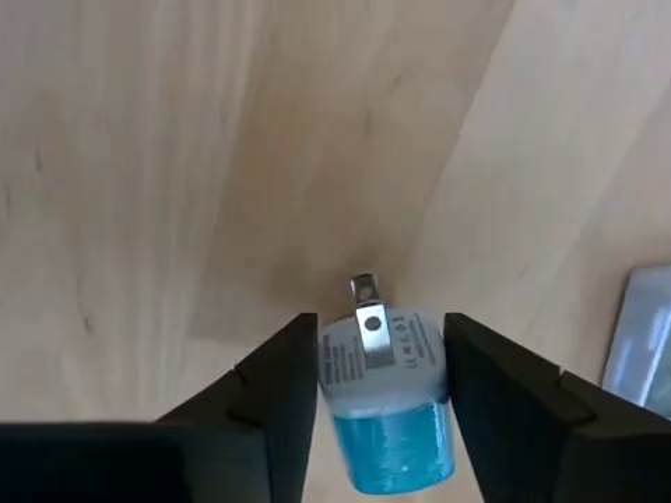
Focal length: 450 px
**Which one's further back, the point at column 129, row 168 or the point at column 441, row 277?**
point at column 441, row 277

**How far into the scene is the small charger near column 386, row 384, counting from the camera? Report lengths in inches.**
3.4

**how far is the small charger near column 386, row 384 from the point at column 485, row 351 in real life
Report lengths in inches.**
0.8

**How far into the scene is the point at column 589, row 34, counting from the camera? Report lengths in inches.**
3.7

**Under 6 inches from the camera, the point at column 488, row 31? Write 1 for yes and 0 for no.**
1

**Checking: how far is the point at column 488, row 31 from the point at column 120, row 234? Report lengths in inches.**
3.2

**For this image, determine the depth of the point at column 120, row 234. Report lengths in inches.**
3.5

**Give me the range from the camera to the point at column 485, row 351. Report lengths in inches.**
3.3

